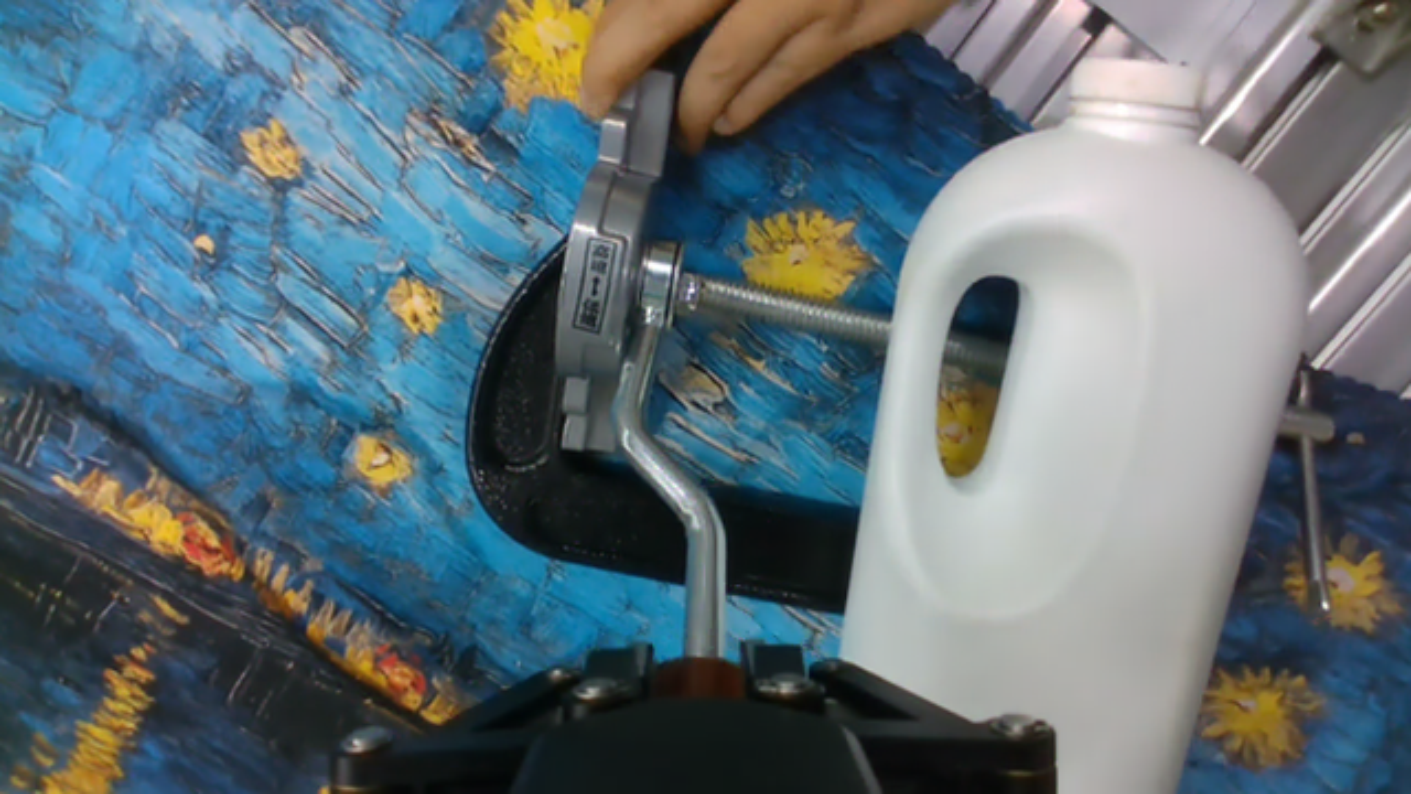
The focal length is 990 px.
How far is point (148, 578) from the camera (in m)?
0.44
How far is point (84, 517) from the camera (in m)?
0.43
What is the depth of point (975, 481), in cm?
34.8
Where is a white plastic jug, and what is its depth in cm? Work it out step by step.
Position in the image: (1079, 420)
Opposite edges: (887, 364), (1264, 470)
Size in the image = √((1264 − 887)² + (470 − 364)²) = 392 px
Physical size ≈ 12.0 cm
Depth = focal length × physical size ÷ size in the image = 990 × 12.0 ÷ 392 = 30.3 cm
